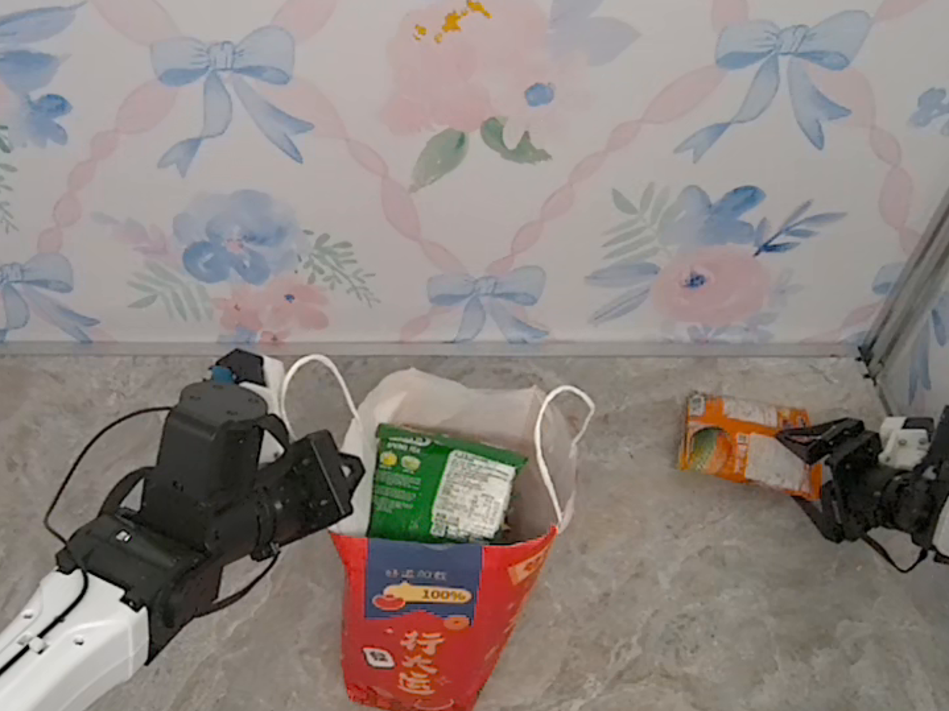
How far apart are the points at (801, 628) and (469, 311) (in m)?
0.527
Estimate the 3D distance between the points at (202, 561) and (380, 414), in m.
0.301
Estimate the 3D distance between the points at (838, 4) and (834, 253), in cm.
31.1
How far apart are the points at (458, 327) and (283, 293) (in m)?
0.228
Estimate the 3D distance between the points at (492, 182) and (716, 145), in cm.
23.8
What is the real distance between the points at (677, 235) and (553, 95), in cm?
24.4
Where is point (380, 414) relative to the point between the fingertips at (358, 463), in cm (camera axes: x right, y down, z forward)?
2.0, -4.2, 5.2
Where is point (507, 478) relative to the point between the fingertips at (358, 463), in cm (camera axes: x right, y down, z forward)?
12.1, 1.2, -1.0
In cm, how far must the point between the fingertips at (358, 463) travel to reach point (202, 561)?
23.6
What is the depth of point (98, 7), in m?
0.939
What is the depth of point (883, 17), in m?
0.947
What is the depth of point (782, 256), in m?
1.164
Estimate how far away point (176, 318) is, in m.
1.237
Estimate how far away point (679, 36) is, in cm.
96.5
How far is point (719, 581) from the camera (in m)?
1.027
